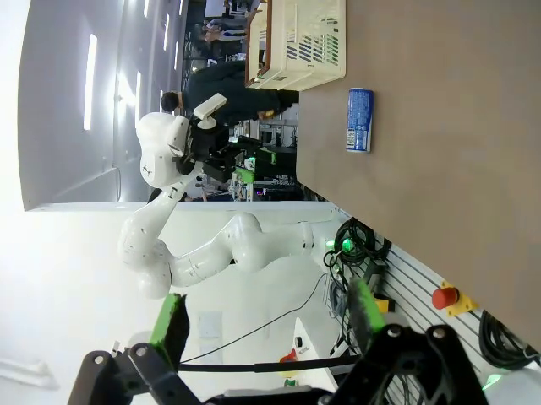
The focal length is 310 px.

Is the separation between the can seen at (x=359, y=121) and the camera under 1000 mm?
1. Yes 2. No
1
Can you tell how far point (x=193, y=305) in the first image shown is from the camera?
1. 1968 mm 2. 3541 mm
1
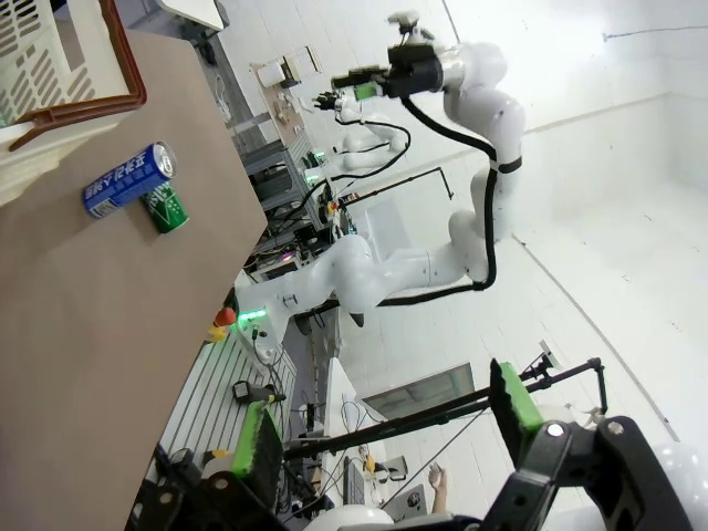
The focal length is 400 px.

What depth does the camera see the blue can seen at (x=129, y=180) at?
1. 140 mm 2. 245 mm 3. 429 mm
3
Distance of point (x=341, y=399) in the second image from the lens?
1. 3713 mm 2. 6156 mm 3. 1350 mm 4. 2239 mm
3
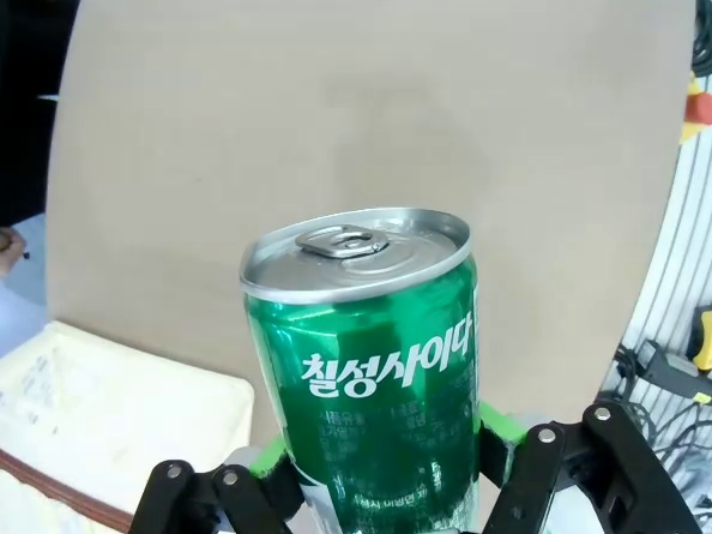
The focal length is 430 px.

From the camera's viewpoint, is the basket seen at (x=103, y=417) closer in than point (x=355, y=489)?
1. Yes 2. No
2
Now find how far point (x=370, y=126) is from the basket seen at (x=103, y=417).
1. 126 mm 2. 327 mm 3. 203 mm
2
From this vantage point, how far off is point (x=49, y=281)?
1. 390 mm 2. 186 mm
1
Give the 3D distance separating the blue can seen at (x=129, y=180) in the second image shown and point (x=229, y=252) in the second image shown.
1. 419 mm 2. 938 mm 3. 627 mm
1
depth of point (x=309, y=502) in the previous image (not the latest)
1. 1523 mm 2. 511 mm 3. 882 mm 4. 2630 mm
3
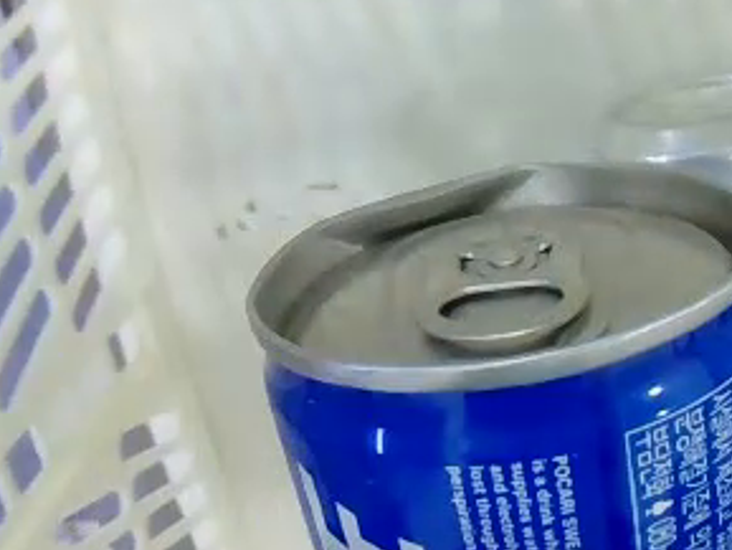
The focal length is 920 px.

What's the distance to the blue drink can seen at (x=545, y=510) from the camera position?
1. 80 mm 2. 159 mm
1
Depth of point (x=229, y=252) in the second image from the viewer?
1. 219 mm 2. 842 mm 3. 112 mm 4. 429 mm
2
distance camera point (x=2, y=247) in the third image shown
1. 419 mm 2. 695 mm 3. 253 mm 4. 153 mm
1
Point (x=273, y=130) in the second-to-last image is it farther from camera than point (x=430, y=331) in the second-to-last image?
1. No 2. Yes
2
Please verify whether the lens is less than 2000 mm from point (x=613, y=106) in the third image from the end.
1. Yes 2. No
2
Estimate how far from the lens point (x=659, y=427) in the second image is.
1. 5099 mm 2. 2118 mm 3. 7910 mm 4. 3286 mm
2
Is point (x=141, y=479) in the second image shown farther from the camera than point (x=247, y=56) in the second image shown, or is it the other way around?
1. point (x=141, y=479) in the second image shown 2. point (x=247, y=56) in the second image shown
2
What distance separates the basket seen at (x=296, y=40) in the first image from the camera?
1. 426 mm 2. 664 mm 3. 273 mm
2
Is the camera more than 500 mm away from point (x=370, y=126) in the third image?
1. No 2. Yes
1
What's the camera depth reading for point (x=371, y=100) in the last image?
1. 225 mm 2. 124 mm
1
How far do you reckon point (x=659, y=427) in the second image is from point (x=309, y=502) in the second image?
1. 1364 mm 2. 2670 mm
2
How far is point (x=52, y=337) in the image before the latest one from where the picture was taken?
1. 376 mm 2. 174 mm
1
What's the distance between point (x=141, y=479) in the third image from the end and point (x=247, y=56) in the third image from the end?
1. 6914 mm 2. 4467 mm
2
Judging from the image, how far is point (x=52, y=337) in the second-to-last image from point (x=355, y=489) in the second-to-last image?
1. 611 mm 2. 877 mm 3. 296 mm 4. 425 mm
4
